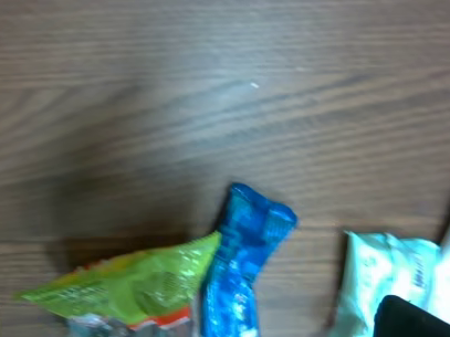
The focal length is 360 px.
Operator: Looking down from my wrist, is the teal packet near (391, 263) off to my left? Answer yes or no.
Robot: no
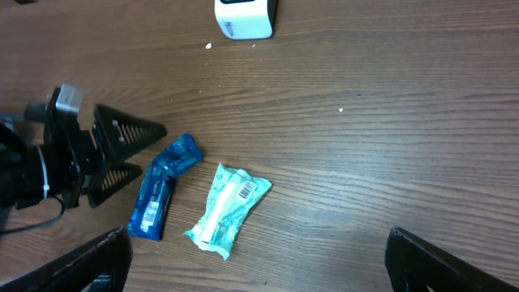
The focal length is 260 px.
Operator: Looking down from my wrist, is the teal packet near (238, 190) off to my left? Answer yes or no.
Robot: yes
